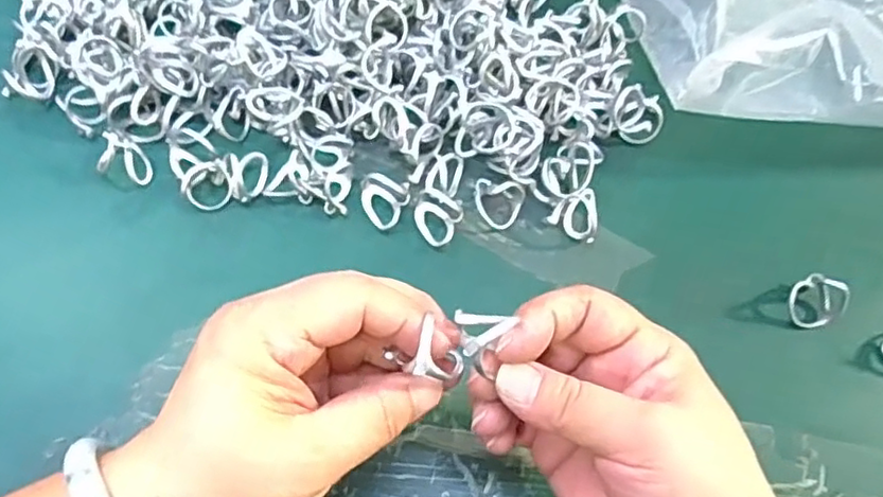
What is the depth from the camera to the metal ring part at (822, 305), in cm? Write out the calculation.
Edges: (786, 300), (849, 300)
Real size parallel to the image plane: about 3.0 cm
Size in the image = 849 - 786 = 63 px
Focal length: about 670 px
Distance = focal length * real size / size in the image = 670 * 3.0 / 63 = 31.9 cm
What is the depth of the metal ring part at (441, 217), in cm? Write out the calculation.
Edges: (417, 204), (449, 242)
Real size parallel to the image plane: about 2.5 cm
Size in the image = sqrt((449 - 417)^2 + (242 - 204)^2) = 50 px
Distance = focal length * real size / size in the image = 670 * 2.5 / 50 = 33.5 cm
